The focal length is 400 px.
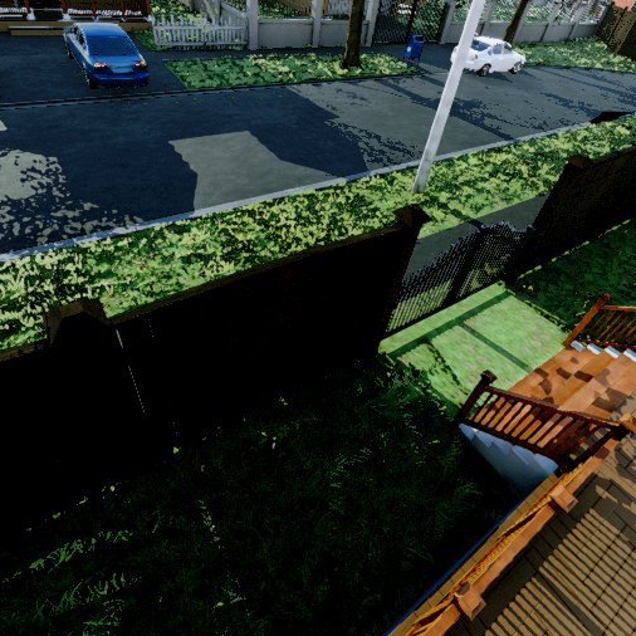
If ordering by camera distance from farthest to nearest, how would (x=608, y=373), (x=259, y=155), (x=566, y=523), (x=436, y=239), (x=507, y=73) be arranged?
(x=507, y=73) > (x=259, y=155) > (x=436, y=239) > (x=608, y=373) > (x=566, y=523)

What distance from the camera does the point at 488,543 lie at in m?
3.84

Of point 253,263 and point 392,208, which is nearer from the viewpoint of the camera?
point 253,263

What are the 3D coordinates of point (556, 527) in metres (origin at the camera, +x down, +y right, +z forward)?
(1.99, 2.29, 4.01)

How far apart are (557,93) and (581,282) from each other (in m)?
16.0

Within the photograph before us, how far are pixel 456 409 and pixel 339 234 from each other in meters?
4.34

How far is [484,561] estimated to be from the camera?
3479 mm

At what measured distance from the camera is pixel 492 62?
18791 millimetres

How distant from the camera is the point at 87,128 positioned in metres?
10.4

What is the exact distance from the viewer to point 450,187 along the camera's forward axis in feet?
34.4

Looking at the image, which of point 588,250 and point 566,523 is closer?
point 566,523

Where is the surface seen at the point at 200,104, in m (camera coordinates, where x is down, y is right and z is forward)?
(-6.88, -3.77, 12.47)

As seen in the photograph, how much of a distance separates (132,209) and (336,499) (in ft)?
22.8

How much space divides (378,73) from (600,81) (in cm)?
1429

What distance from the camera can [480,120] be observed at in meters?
14.7

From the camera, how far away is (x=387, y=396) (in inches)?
226

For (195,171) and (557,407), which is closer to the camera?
(557,407)

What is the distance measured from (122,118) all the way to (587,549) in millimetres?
13374

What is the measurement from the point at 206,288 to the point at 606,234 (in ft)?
33.9

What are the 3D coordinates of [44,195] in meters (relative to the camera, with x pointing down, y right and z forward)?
(-2.58, -5.67, 8.25)

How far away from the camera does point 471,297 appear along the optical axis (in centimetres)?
747

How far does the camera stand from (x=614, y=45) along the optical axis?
2791 cm

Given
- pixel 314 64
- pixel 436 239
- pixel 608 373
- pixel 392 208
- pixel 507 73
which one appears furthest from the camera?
pixel 507 73
